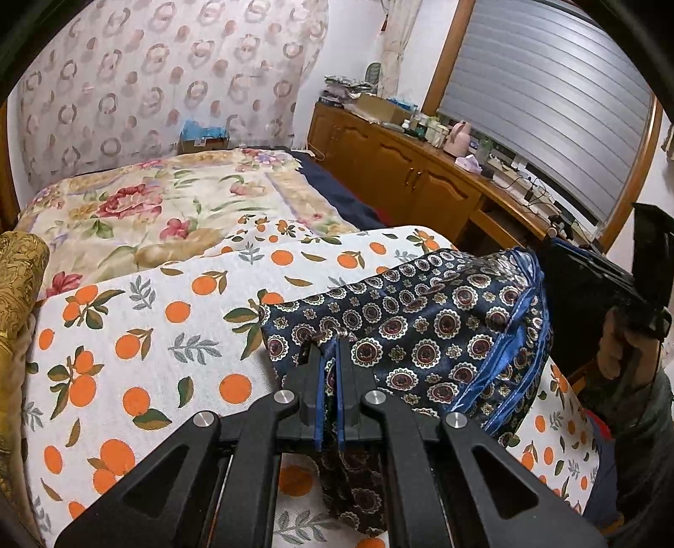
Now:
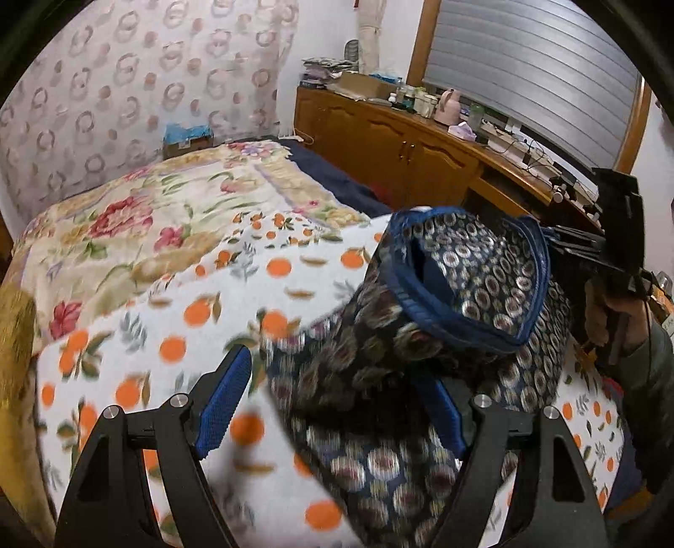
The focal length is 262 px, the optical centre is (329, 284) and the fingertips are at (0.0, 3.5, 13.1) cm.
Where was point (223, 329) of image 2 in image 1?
[225, 301]
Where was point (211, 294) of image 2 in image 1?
[219, 270]
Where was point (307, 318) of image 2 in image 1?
[302, 296]
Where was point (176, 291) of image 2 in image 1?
[186, 264]
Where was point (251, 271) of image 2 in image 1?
[257, 257]
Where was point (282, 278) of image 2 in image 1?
[283, 267]
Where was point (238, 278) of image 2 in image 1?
[244, 261]
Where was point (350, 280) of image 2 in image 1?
[344, 277]
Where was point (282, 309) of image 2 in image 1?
[280, 292]
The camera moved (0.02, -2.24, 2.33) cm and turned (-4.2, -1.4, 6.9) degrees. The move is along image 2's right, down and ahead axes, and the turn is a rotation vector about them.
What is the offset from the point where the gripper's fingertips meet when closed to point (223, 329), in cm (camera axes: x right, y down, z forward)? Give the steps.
Same point in image 1: (225, 301)
Lens distortion: small
Without the rotation = (225, 301) rotated by (4.2, 1.4, -6.9) degrees = (234, 294)
Parallax in y = 294 - 329 = -35 px
Pixels from centre = 294 - 284 = 10 px
Depth = (focal length * move down - pixels from centre * move ahead) / parallax = (262 * (-2.24) - 10 * 2.33) / (-35) = (-586.88 - 23.3) / (-35) = -610.18 / (-35) = 17.4 cm
Right of the camera: about -7.6 cm
Down from the camera: about 3.2 cm
Offset = (right, down, depth) - fingertips = (-7.6, 3.2, 17.4) - (0.0, 3.5, 13.1) = (-7.6, -0.3, 4.3) cm
Is that point where the fingertips would close? no
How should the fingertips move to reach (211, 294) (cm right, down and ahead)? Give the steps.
Same point in image 1: (219, 270)
Lens distortion: small
Without the rotation = (219, 270) rotated by (4.2, 1.4, -6.9) degrees = (224, 264)
Parallax in y = 264 - 294 = -30 px
Pixels from centre = 264 - 284 = -20 px
Depth = (focal length * move down - pixels from centre * move ahead) / parallax = (262 * (-2.24) - (-20) * 2.33) / (-30) = (-586.88 - (-46.6)) / (-30) = -540.28 / (-30) = 18.0 cm
Right of the camera: about -8.8 cm
Down from the camera: about 0.8 cm
Offset = (right, down, depth) - fingertips = (-8.8, 0.8, 18.0) - (0.0, 3.5, 13.1) = (-8.8, -2.7, 4.9) cm
Is that point where the fingertips would close? no
